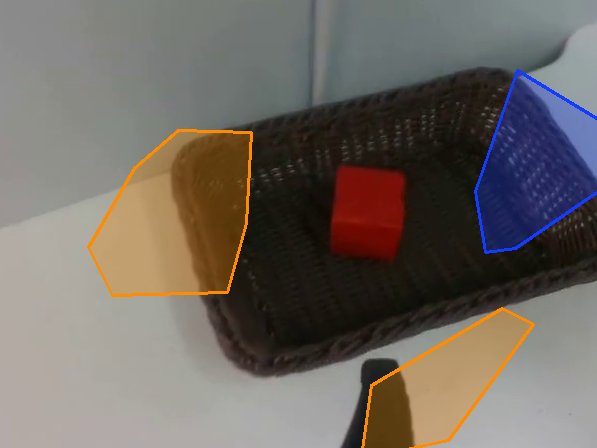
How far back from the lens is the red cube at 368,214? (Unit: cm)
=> 44.4 centimetres
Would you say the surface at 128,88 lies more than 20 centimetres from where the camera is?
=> yes
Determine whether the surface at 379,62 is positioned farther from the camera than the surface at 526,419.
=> yes
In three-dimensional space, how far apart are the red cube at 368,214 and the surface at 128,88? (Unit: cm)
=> 18.9 centimetres
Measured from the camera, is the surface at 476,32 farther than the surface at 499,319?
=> yes
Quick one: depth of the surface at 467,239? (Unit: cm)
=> 49.8 centimetres
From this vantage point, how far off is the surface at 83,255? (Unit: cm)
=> 50.4 centimetres
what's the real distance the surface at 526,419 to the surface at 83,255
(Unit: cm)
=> 35.1 centimetres
